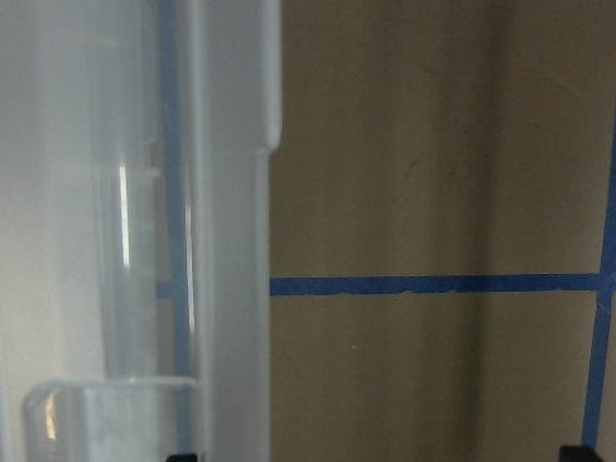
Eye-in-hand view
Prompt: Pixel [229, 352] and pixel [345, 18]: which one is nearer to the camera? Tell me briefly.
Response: I'd say pixel [229, 352].

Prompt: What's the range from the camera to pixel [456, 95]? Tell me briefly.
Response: Maybe 305 millimeters.

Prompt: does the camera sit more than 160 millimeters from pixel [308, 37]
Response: Yes

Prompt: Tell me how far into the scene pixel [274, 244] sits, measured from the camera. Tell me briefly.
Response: Around 313 millimeters.

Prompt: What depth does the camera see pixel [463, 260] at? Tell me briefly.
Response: 320 millimeters, roughly.

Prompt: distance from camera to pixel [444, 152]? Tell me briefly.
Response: Somewhere near 309 millimeters.

